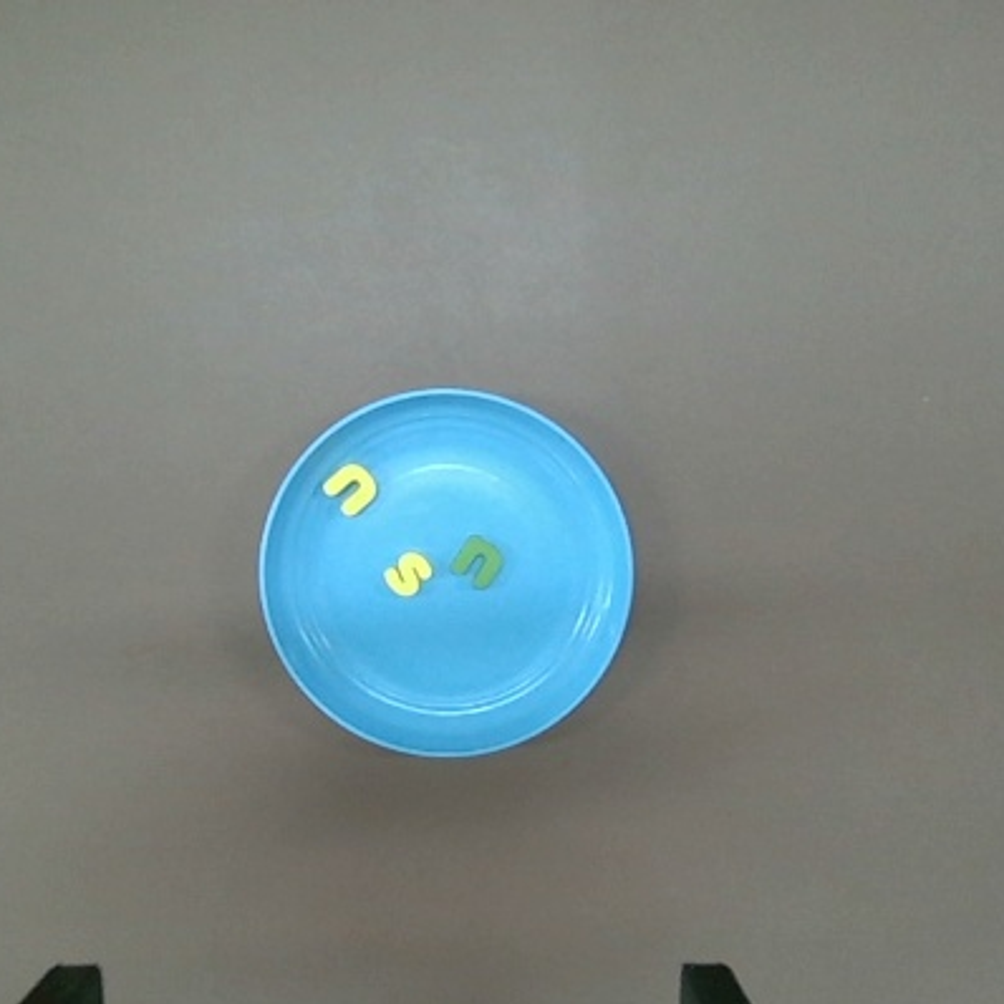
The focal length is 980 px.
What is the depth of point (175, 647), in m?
0.549
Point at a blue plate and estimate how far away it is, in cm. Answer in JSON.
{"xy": [445, 556], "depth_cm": 53.4}
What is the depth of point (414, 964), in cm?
59.1
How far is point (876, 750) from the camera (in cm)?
56.2
